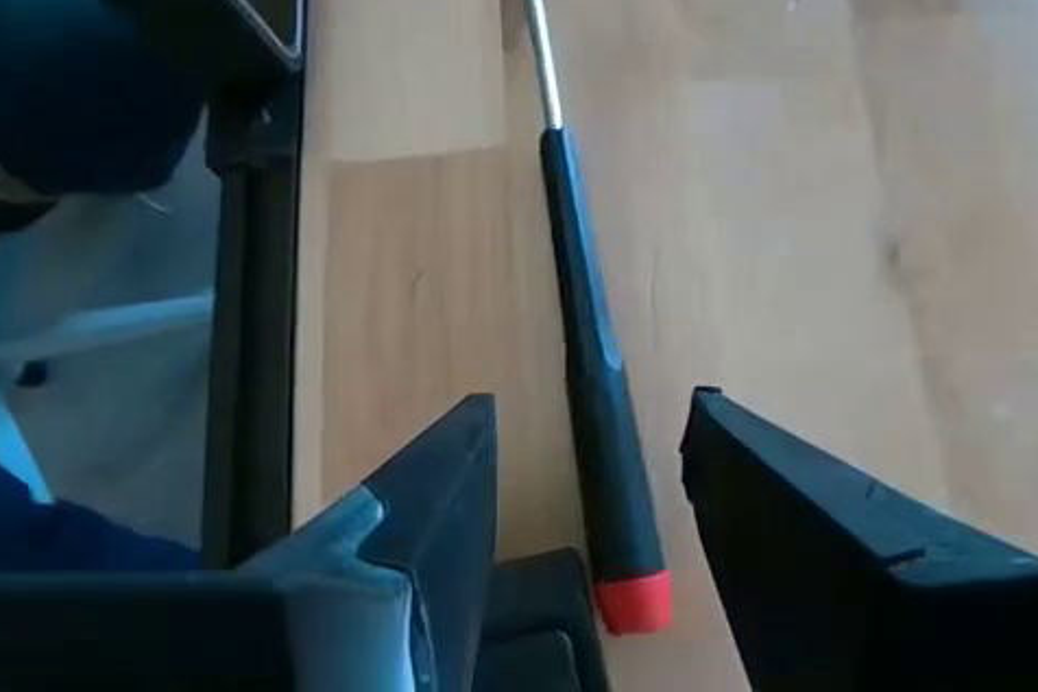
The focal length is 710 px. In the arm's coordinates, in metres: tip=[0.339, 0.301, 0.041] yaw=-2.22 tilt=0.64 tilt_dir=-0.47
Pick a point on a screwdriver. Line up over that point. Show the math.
Screwdriver: at (587, 376)
Spot straight below the gripper: (607, 442)
Error right in the picture ~ -0.003 m
Error up in the picture ~ 0.014 m
Picture right, in the arm's axes = (cos(yaw), sin(yaw)) = (cos(-2.22), sin(-2.22)) = (-0.605, -0.797)
Picture up, in the arm's axes = (-sin(yaw), cos(yaw)) = (0.797, -0.605)
Move = error right * picture right + error up * picture up = -0.003 * (-0.605, -0.797) + 0.014 * (0.797, -0.605) = (0.013, -0.006) m
New position = tip + move = (0.339, 0.301) + (0.013, -0.006) = (0.352, 0.295) m
Distance to move = sqrt(0.013**2 + (-0.006)**2) = 0.014 m
Lined up to begin with (within 0.02 m)? 0.014 < 0.02, so yes
